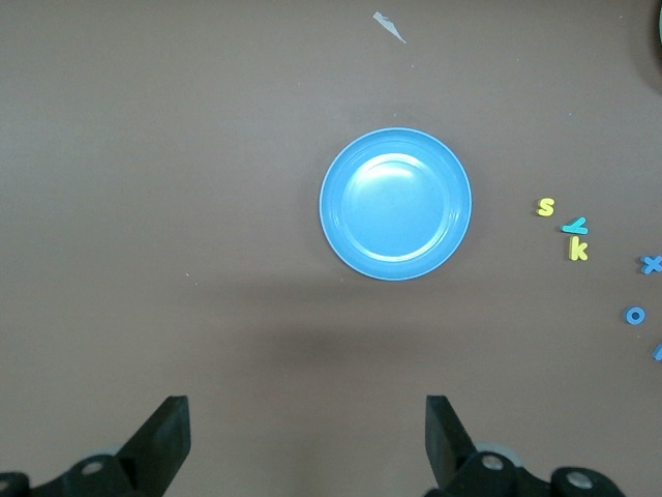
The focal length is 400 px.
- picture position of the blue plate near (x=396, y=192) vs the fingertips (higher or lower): higher
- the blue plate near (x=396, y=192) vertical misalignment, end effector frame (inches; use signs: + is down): -4.3
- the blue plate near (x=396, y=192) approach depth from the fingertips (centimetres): 38.0
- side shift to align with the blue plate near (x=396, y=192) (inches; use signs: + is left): -3.6
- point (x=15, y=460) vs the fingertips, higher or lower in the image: lower
